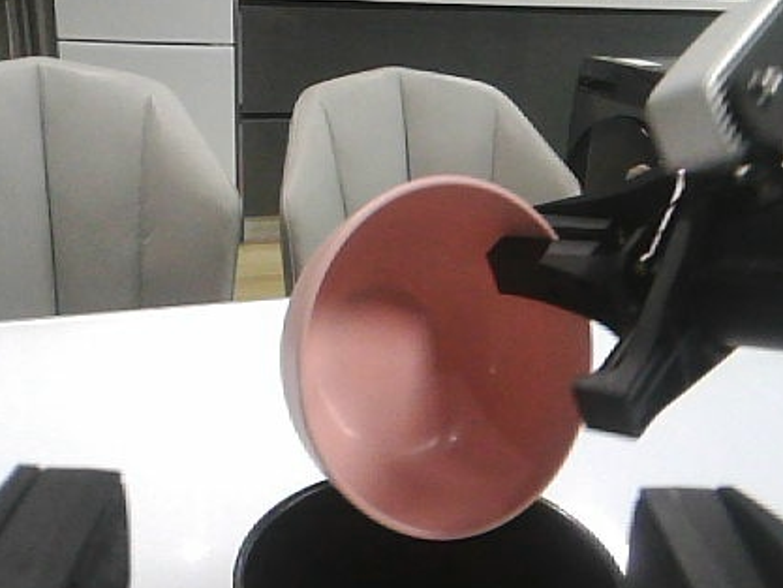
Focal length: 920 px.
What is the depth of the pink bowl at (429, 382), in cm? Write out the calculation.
Physical span ≈ 12.9 cm
Edge pixels: (374, 200), (498, 524)
Apparent span = sqrt((498 - 374)^2 + (524 - 200)^2) = 347 px
Distance from the camera = focal length * physical span / apparent span = 920 * 12.9 / 347 = 34.2 cm
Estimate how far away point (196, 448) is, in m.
0.657
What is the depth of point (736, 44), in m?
0.239
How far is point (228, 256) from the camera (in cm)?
125.9
